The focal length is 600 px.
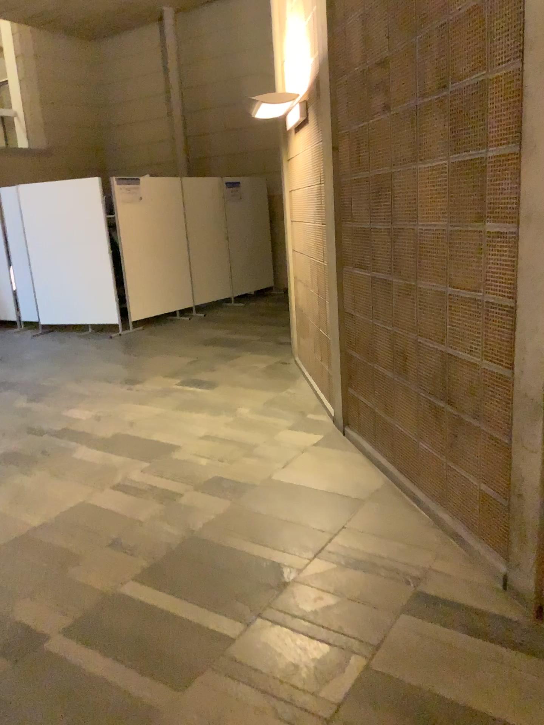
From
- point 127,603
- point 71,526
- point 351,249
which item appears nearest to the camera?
point 127,603

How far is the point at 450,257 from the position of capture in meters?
2.38

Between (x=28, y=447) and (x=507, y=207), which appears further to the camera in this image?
(x=28, y=447)

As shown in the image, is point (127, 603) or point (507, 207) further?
point (127, 603)

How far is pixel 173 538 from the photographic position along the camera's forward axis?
9.15 feet

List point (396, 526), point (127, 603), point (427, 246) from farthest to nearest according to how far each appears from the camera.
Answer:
1. point (396, 526)
2. point (427, 246)
3. point (127, 603)

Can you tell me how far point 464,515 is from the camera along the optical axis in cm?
254

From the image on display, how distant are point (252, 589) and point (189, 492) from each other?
942 mm

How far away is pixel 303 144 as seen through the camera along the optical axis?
3957 millimetres

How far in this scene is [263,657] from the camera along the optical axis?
79.1 inches

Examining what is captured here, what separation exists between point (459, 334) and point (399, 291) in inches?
21.1

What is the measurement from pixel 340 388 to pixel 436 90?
6.60 ft

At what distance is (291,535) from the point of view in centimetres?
274

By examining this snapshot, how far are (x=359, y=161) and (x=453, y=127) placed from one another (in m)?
0.89

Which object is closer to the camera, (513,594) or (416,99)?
(513,594)

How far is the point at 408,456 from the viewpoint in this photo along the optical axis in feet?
9.91

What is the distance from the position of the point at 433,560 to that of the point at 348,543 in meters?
0.37

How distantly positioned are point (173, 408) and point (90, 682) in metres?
2.78

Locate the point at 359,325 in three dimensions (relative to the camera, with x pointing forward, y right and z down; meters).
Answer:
(3.42, 0.51, -0.16)

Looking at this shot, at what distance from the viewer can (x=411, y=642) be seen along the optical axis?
202cm

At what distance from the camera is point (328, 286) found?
3955 millimetres

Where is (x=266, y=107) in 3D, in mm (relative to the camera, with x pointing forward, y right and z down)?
(4461, -33, -1828)

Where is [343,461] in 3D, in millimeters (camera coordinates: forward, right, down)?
(3490, 417, 620)
